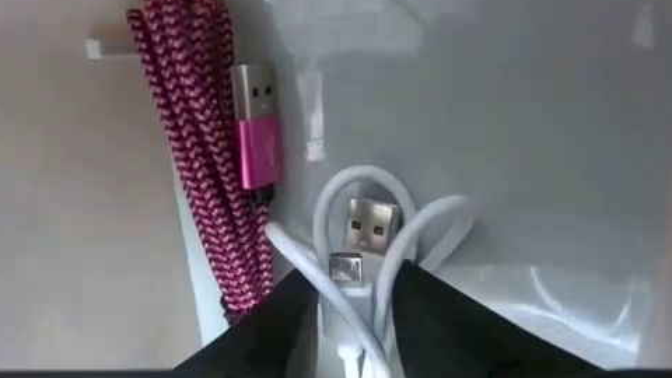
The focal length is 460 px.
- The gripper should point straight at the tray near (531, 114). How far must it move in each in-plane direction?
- right 4 cm; up 4 cm
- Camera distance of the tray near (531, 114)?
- 9 cm
